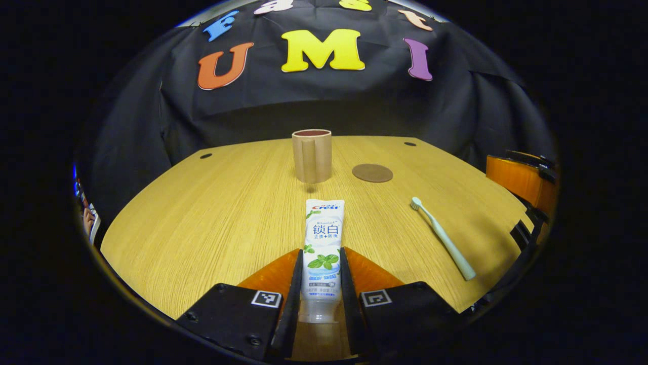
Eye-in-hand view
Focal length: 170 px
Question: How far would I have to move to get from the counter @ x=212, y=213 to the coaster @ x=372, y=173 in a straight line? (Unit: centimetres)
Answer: The straight-line distance between the counter @ x=212, y=213 and the coaster @ x=372, y=173 is 31.8 centimetres.

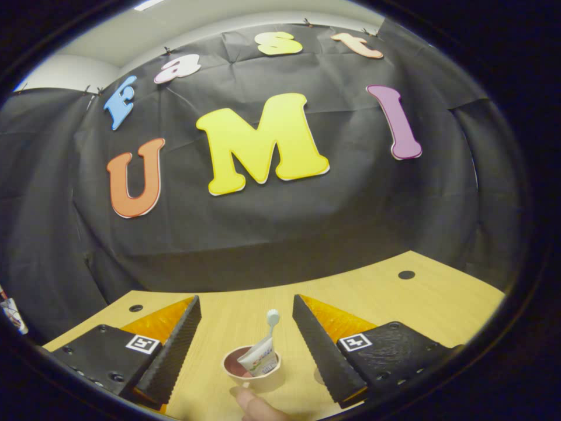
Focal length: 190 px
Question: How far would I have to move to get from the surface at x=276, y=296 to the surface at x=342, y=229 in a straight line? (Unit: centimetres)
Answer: The straight-line distance between the surface at x=276, y=296 and the surface at x=342, y=229 is 30.3 centimetres.

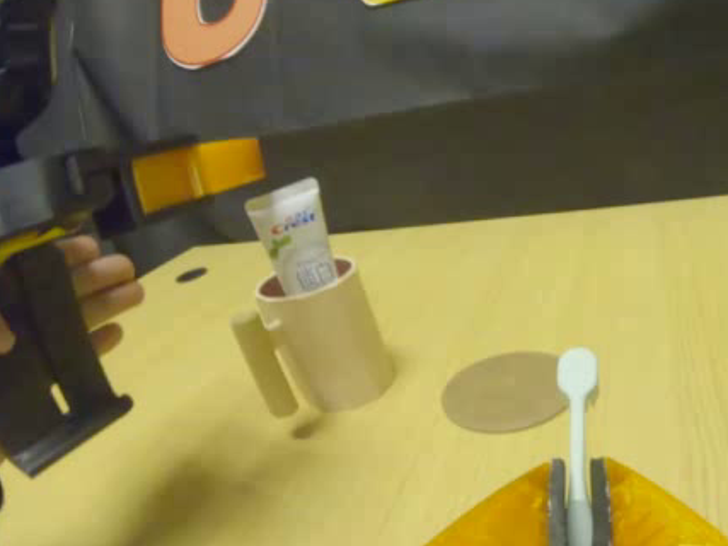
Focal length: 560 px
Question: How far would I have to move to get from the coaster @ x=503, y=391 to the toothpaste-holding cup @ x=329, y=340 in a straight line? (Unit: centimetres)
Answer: The straight-line distance between the coaster @ x=503, y=391 and the toothpaste-holding cup @ x=329, y=340 is 12.5 centimetres.

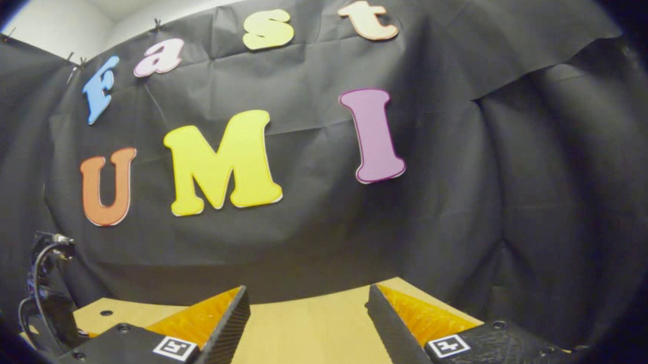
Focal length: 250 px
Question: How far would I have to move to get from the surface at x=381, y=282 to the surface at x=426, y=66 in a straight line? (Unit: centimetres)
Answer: The straight-line distance between the surface at x=381, y=282 and the surface at x=426, y=66 is 87.0 centimetres.

